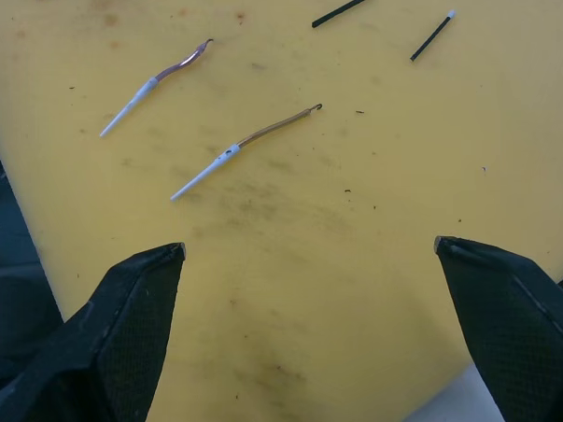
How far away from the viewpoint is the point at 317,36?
0.227m

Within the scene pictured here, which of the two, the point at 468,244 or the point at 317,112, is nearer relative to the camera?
the point at 468,244

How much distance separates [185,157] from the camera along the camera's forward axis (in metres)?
0.194

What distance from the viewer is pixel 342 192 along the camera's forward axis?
191 millimetres

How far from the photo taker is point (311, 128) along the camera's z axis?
204 mm

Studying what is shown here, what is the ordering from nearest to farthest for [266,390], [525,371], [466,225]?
1. [525,371]
2. [266,390]
3. [466,225]

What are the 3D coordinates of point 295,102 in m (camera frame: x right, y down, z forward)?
(0.008, -0.062, 0.209)

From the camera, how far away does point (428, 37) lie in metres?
0.231

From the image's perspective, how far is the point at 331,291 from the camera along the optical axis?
6.79 inches

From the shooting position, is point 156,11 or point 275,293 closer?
point 275,293

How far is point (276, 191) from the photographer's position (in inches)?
7.47

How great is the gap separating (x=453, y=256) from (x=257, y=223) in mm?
107

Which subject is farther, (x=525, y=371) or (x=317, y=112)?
(x=317, y=112)

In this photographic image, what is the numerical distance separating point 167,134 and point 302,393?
14.6cm

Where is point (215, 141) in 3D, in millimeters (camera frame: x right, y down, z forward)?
(-36, -38, 198)

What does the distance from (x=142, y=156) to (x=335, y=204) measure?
0.105 metres

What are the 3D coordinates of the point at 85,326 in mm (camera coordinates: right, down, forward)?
(-34, 20, 62)

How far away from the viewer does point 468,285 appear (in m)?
0.087

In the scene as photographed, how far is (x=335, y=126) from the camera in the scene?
20.5 cm

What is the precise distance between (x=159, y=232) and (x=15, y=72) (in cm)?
13.3

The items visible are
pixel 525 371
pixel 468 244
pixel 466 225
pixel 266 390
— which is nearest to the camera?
pixel 525 371

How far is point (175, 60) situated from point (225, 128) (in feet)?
0.185

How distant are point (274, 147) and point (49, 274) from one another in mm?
127
